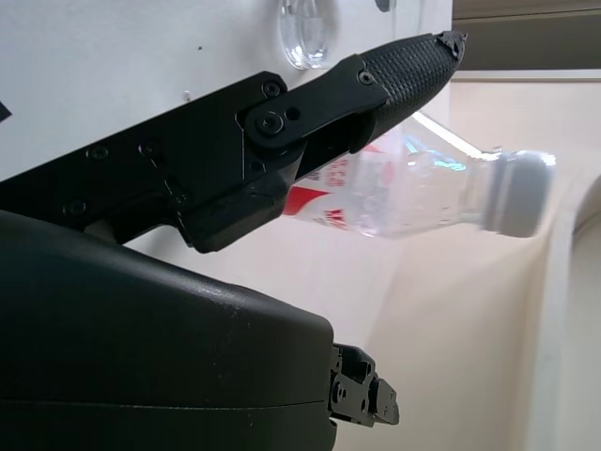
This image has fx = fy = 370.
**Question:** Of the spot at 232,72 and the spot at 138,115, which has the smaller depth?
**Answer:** It's the spot at 138,115.

